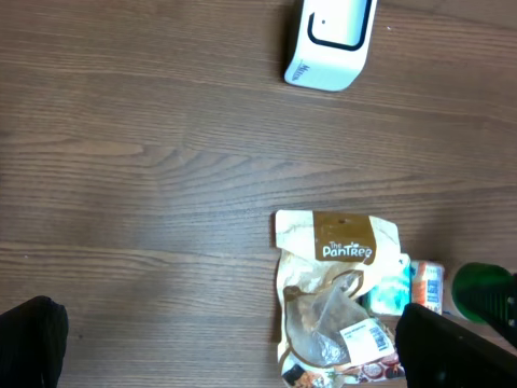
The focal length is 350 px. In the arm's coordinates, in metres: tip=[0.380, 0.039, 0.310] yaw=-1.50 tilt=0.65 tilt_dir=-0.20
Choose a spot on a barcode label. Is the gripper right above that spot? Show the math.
Barcode label: at (363, 334)
Spot straight below the gripper: (171, 269)
Gap right in the picture ≈ 0.202 m
Gap up in the picture ≈ -0.066 m
Picture right, in the arm's axes = (cos(yaw), sin(yaw)) = (cos(-1.50), sin(-1.50)) = (0.071, -0.997)
Picture up, in the arm's axes = (-sin(yaw), cos(yaw)) = (0.997, 0.071)
Move = gap right × picture right + gap up × picture up = 0.202 × (0.071, -0.997) + (-0.066) × (0.997, 0.071) = (-0.051, -0.206) m
Target = tip + move = (0.380, 0.039) + (-0.051, -0.206) = (0.329, -0.167) m
Distance to move = √((-0.051)² + (-0.206)²) = 0.212 m
Lined up (within 0.02 m)? 0.212 ≥ 0.02, so no
